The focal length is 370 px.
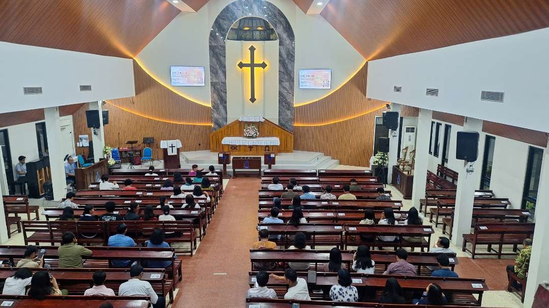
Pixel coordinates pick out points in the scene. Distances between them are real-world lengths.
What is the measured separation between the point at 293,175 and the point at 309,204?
11.0 ft

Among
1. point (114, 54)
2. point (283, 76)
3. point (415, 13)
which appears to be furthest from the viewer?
point (283, 76)

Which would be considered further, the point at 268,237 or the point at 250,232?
the point at 250,232

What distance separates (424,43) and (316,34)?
25.1 ft

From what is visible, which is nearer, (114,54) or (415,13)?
(415,13)

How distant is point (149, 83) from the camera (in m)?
16.1

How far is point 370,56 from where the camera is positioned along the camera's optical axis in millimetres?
14492

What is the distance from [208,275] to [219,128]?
10850 millimetres

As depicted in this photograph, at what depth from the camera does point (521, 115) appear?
555 cm

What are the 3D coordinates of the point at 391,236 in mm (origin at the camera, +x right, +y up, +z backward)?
(2174, -1534, -6945)

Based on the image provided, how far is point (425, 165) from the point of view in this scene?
1005cm

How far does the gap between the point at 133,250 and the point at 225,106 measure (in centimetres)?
1152

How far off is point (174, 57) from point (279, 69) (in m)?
4.65

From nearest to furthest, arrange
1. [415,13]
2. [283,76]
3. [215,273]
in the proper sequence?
1. [215,273]
2. [415,13]
3. [283,76]

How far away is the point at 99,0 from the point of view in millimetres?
9523

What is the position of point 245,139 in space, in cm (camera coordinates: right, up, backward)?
(-122, 61, -1554)

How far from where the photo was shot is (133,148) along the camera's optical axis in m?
15.7

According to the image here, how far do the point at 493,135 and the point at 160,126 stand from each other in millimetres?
12745

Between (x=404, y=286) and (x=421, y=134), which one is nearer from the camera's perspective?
(x=404, y=286)

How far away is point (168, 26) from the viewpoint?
16016 millimetres

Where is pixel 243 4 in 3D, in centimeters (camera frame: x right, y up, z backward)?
(-133, 640, -1590)

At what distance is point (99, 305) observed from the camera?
14.1 ft

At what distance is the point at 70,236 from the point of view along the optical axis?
5543 mm
